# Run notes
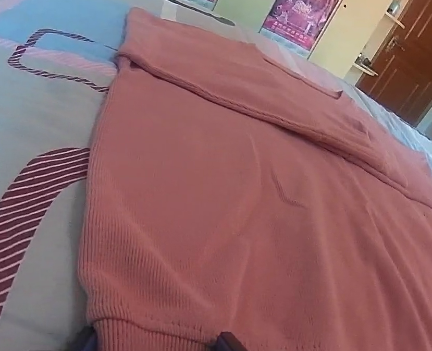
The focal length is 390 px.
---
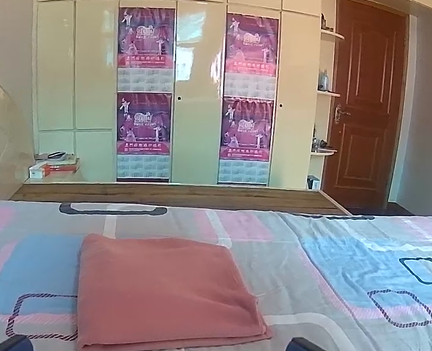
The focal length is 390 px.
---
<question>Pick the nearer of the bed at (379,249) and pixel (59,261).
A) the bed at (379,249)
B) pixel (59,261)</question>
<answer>B</answer>
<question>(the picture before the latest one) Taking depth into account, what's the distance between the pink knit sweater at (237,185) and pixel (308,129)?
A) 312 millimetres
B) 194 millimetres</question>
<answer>B</answer>
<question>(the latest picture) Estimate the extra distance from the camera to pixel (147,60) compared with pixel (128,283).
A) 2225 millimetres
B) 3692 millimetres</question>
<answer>A</answer>
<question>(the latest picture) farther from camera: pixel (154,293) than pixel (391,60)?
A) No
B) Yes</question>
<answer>A</answer>
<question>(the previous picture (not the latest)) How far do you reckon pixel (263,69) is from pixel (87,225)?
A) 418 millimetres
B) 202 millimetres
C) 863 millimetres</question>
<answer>A</answer>
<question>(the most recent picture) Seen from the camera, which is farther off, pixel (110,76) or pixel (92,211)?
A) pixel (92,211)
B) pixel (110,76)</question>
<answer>B</answer>
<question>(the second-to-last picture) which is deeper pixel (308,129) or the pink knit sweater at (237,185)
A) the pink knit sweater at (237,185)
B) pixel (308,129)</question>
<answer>B</answer>
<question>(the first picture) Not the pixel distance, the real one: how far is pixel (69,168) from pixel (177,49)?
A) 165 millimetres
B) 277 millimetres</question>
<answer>B</answer>
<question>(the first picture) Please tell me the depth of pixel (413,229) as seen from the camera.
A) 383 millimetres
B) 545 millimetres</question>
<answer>A</answer>
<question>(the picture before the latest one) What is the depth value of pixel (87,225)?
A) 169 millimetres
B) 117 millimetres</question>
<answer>A</answer>
